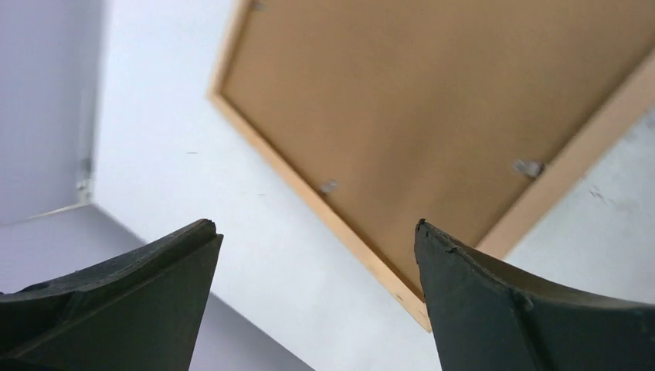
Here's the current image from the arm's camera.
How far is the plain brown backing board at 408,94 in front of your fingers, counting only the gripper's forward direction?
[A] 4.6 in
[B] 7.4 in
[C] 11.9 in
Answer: [B]
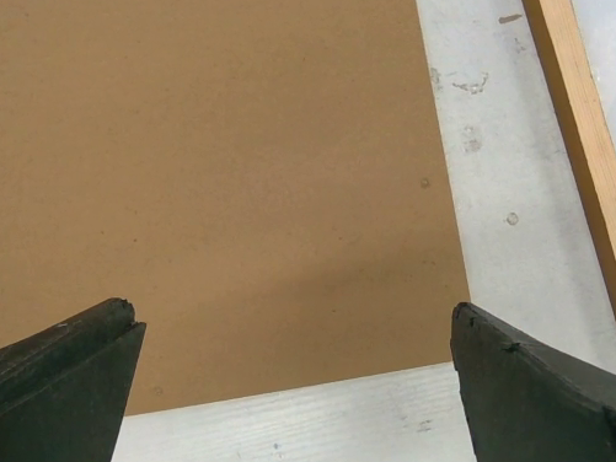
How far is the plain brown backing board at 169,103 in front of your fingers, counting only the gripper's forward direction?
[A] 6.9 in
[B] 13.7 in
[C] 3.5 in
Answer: [A]
